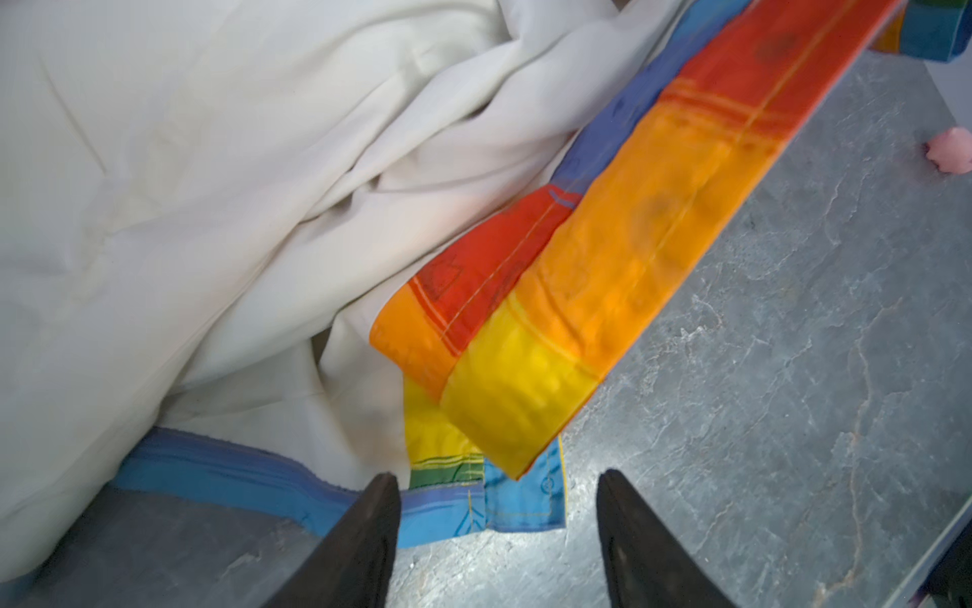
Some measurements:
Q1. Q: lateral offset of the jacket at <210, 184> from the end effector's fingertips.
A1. Left: 10.8 cm

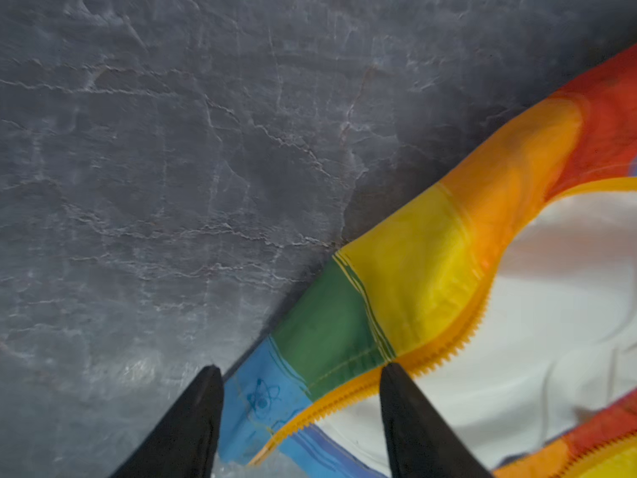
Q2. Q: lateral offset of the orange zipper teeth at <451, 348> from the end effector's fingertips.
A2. Right: 6.2 cm

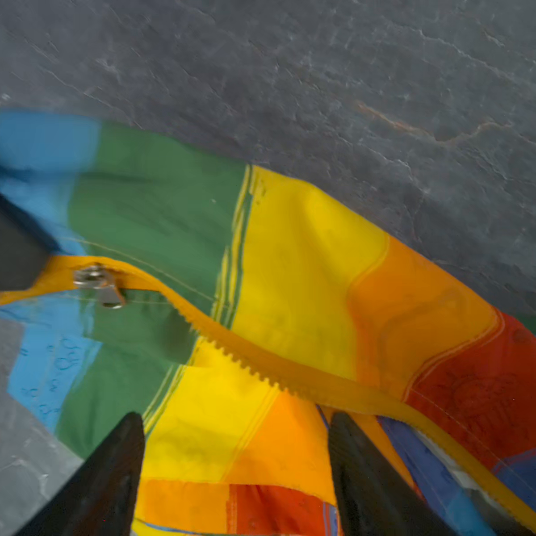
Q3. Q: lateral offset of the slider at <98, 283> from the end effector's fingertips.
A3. Left: 4.9 cm

